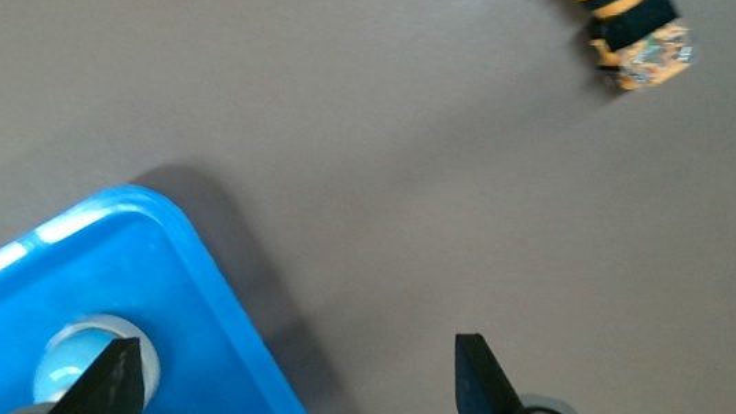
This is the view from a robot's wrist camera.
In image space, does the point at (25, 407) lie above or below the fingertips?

The point at (25, 407) appears below the fingertips in the photo.

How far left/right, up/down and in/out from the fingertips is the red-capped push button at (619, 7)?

You'd move 15.2 cm right, 11.9 cm up and 10.7 cm forward.

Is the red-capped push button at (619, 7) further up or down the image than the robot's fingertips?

The red-capped push button at (619, 7) is further up in the image.

